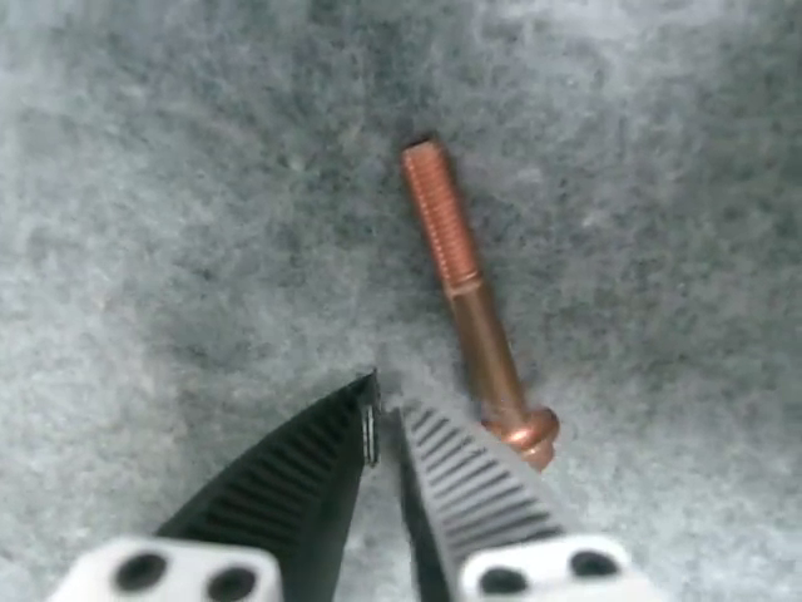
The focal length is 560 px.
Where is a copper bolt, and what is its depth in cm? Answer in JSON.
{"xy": [470, 302], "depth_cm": 13.1}
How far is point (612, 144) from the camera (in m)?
0.120
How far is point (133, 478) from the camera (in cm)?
17.1
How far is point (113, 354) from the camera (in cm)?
15.3
